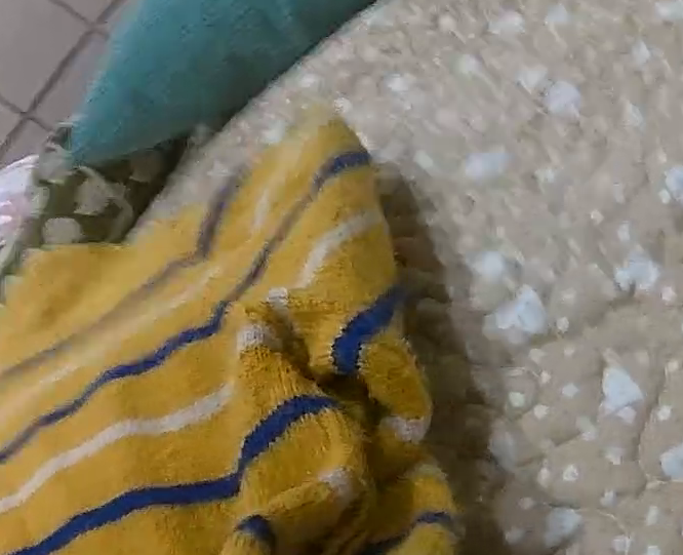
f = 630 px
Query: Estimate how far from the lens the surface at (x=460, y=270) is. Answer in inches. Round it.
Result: 8 inches
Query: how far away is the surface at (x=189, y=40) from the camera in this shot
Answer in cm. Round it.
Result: 42 centimeters
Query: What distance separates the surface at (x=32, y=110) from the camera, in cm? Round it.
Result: 205 centimeters
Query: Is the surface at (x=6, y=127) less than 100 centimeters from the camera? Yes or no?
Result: no
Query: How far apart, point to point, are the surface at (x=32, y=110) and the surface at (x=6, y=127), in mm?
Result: 125 millimeters
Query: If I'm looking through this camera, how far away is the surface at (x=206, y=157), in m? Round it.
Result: 0.48 meters
